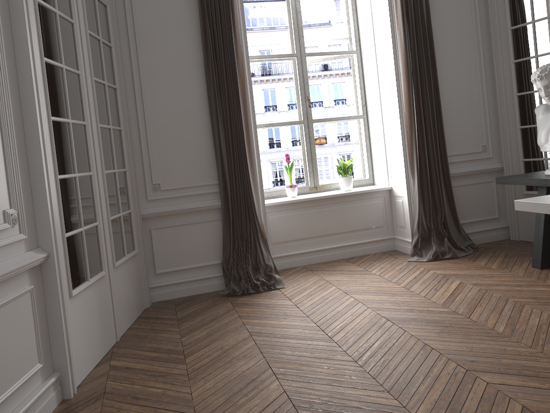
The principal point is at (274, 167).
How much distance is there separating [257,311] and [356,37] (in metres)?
3.29

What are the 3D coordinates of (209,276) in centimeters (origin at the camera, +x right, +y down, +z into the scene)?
(-59, 97, 426)

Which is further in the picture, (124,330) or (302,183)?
(302,183)

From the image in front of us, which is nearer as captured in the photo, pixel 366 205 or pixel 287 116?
pixel 366 205

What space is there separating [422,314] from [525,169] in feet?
8.08

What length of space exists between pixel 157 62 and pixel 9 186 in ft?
7.12

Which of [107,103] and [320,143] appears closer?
[107,103]

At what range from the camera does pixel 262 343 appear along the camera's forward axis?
9.77ft

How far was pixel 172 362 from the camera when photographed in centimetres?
284

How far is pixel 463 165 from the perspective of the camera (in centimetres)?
498

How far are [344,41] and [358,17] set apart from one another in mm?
2911

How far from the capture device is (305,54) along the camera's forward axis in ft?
17.1

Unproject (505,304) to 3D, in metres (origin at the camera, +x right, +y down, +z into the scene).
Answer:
(1.55, 0.92, 3.20)

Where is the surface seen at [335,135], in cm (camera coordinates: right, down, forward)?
(105, -56, 827)

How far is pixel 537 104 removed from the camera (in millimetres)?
4645

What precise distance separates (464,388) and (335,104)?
6419mm

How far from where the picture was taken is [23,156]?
2.44 meters

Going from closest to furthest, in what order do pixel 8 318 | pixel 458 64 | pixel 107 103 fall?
pixel 8 318
pixel 107 103
pixel 458 64

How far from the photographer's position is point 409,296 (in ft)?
11.7

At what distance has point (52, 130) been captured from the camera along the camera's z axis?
2647 millimetres

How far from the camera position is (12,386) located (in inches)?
83.6

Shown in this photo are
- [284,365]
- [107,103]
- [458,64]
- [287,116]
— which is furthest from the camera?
[287,116]

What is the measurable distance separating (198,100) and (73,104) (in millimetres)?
1416
